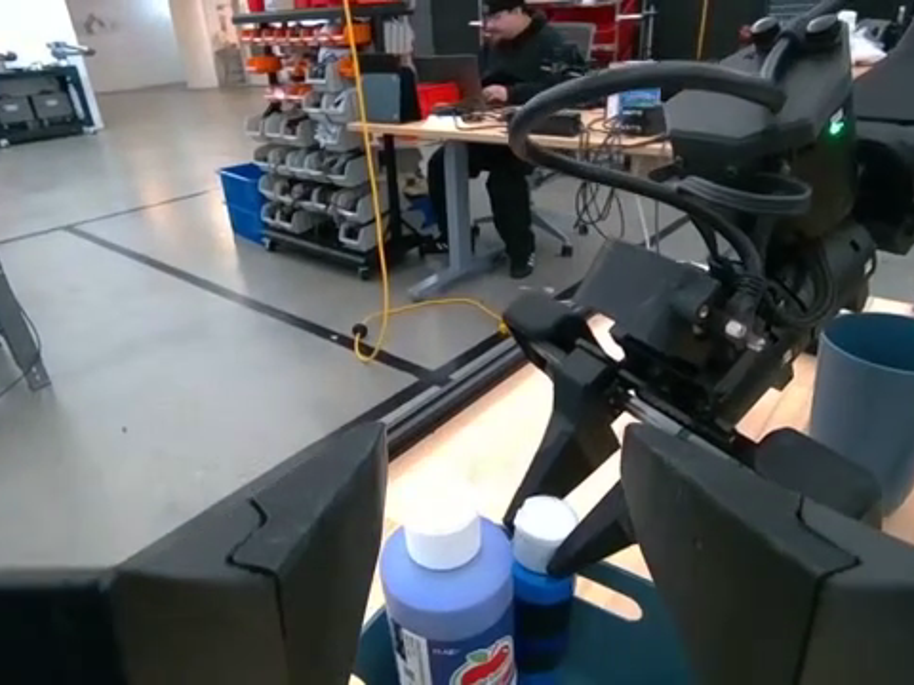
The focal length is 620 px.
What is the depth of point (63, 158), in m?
5.57
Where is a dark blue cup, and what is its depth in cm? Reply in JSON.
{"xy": [880, 421], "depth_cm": 36.7}
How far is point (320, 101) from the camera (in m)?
2.84
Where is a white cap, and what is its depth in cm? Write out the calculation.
Location: (547, 520)
Opposite edges: (517, 515), (561, 545)
Span in the image = sqrt((561 - 517)^2 + (545 - 515)^2) = 53 px
Actual span ≈ 2.2 cm
Depth = focal length * actual span / span in the image = 620 * 2.2 / 53 = 25.7 cm
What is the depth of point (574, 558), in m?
0.26
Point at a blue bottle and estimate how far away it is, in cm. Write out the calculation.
Location: (444, 558)
Opposite edges: (386, 593), (511, 589)
Span in the image = sqrt((511 - 386)^2 + (593 - 589)^2) = 125 px
Actual span ≈ 4.4 cm
Depth = focal length * actual span / span in the image = 620 * 4.4 / 125 = 21.8 cm
